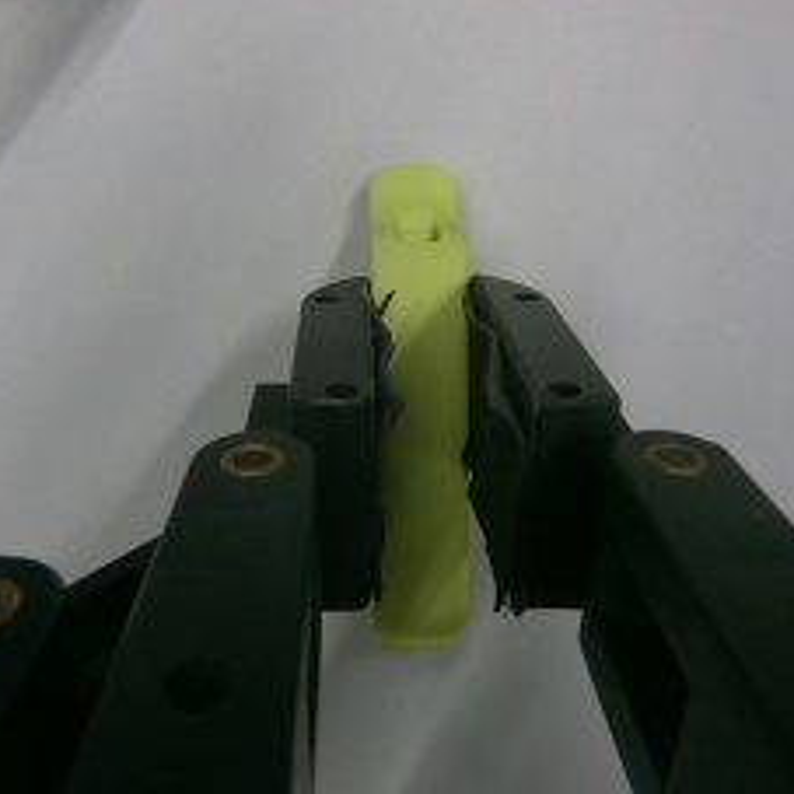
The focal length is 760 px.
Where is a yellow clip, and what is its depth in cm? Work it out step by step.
Pixel: (421, 260)
Edges: (419, 166), (419, 645)
Apparent size = 645 - 166 = 479 px
Physical size ≈ 6.3 cm
Depth = focal length * physical size / apparent size = 760 * 6.3 / 479 = 10.0 cm
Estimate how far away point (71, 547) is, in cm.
10.7
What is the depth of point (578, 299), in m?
0.117
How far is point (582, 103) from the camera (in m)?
0.120
